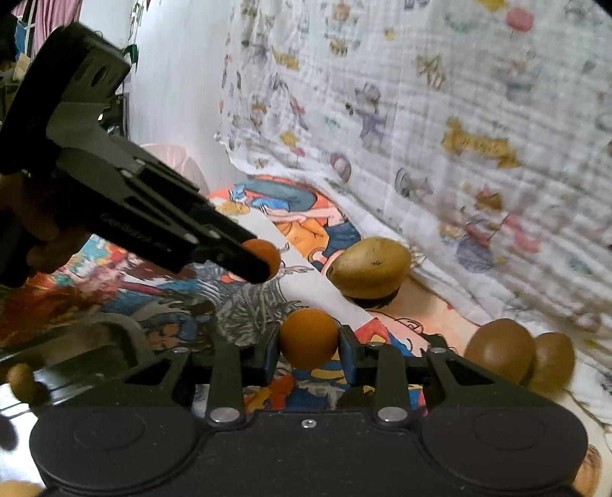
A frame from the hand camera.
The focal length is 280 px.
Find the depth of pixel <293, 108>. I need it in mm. 378 mm
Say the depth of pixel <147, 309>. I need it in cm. 19.9 cm
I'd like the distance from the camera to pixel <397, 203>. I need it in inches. 11.2 in
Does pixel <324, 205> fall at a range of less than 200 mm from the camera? No
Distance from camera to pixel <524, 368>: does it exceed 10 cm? Yes
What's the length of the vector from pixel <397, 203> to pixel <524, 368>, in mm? 202 mm
